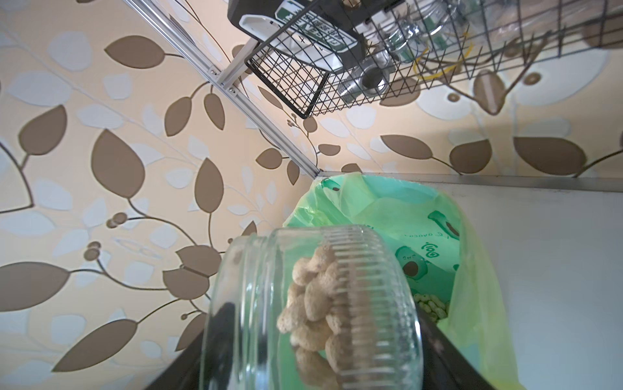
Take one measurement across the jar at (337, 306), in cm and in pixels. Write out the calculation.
True size ≈ 7.8 cm
Endpoints: (210, 308), (414, 306)
Size in pixels = √((414 - 210)² + (308 - 306)²) = 204 px
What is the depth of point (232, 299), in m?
0.083
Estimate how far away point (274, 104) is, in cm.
61.8
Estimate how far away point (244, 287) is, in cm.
8.5
